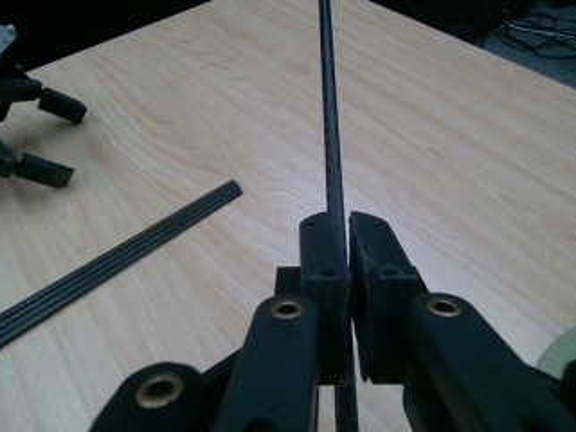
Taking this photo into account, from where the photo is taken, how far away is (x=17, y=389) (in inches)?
10.01

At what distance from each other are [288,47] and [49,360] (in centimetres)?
40.7

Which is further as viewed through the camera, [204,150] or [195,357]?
[204,150]

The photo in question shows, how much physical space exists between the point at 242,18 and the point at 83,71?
0.707 feet

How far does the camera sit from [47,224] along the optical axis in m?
0.34

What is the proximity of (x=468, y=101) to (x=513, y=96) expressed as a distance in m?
0.05

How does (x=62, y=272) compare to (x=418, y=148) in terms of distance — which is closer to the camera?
(x=62, y=272)

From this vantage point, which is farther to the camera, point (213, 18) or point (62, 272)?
point (213, 18)

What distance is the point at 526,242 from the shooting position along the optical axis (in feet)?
0.94

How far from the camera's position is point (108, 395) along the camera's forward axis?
247mm

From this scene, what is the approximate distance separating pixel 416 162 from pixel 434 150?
25 millimetres

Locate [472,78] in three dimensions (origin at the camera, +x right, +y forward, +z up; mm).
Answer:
(203, 417, 151)

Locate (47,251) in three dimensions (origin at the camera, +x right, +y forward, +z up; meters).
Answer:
(-0.191, 0.320, -0.028)

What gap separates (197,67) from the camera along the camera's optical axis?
1.550 ft

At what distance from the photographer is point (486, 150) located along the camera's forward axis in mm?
349

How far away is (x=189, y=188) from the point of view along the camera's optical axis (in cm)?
35.1

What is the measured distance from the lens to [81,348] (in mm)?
268

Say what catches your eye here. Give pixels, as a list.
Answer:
- thin black rod (330, 126)
